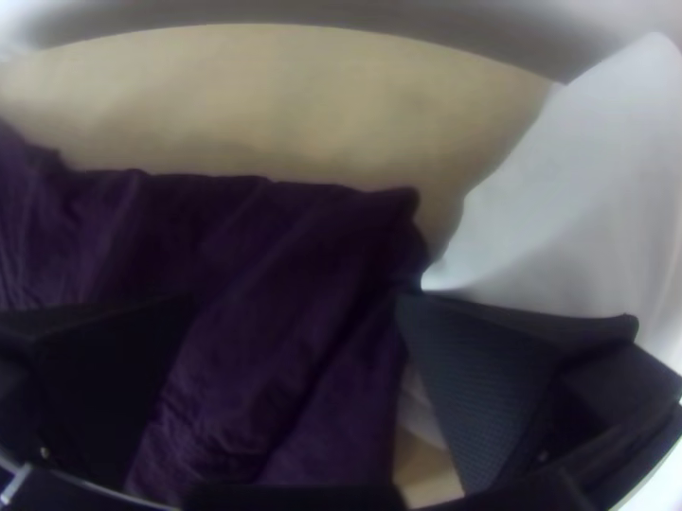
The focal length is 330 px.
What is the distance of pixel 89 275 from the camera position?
0.118 meters

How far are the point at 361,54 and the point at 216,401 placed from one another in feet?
0.565

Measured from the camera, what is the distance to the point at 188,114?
5.83 inches

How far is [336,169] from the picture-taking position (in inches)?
5.71

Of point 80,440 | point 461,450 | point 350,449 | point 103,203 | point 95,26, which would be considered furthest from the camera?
point 95,26

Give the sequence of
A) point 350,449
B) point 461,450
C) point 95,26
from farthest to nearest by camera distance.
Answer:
point 95,26
point 350,449
point 461,450

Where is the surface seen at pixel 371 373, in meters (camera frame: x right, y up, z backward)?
(0.011, -0.041, -0.108)

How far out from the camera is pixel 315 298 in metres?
0.109

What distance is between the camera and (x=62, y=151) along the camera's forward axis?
0.154 m

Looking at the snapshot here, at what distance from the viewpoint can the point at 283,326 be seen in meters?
0.109

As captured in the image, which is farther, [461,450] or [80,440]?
[461,450]

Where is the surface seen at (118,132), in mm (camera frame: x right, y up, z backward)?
(-132, 72, -151)

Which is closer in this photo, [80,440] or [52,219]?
[80,440]

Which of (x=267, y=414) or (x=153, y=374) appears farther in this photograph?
(x=267, y=414)

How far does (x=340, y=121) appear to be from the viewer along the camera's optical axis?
0.144 m

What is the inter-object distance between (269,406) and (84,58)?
26.2 centimetres

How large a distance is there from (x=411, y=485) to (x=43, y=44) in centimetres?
45.6

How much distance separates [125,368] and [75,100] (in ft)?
0.698

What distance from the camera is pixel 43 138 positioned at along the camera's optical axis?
15.5cm

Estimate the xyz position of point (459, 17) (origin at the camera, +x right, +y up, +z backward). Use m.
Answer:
(0.073, 0.129, -0.137)

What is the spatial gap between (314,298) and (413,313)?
1.32 inches

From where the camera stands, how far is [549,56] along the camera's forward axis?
13.5 centimetres

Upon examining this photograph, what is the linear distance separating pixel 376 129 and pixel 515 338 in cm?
11.6
